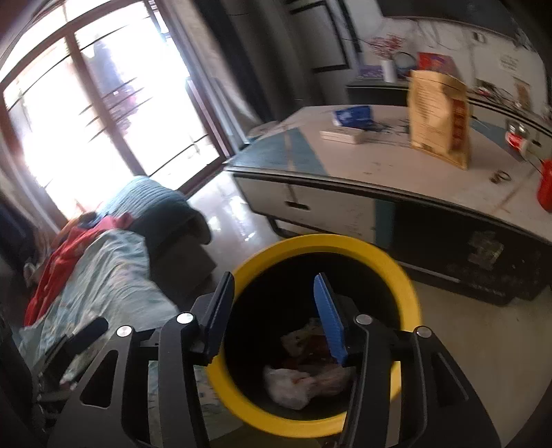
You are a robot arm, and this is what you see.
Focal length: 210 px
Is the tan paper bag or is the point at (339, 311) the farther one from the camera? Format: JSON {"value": "tan paper bag"}
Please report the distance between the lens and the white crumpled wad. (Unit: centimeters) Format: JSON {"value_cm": 21.8}
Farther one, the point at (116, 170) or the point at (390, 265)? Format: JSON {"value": "point at (116, 170)"}
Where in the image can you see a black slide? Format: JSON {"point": null}
